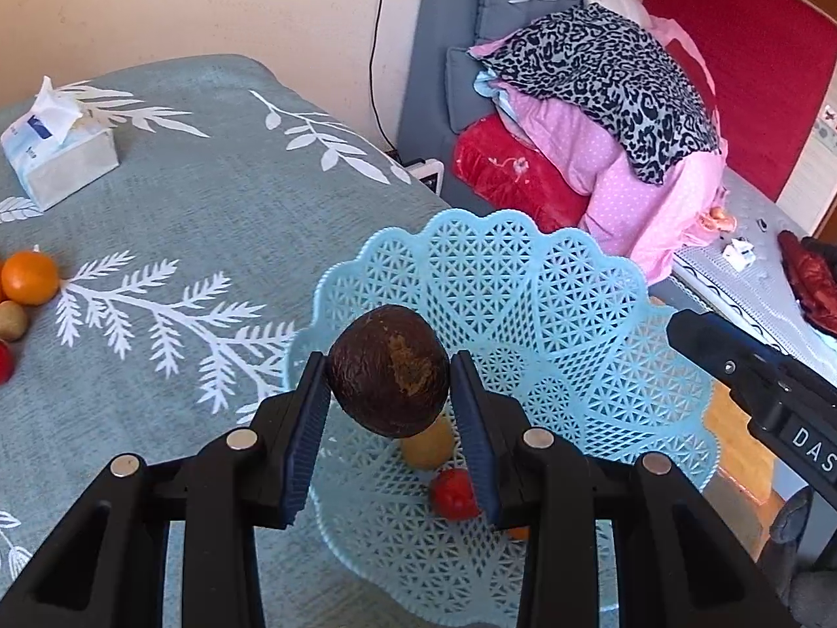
For a person standing where the camera is and facing the same way, which hand, right or left, is farther from the basket located at (x=559, y=325)?
(A) left
(B) right
Answer: (A)
Should a rope on the basket located at (x=559, y=325) be pulled rightwards to centre it in the frame?
(A) no
(B) yes
Answer: (A)
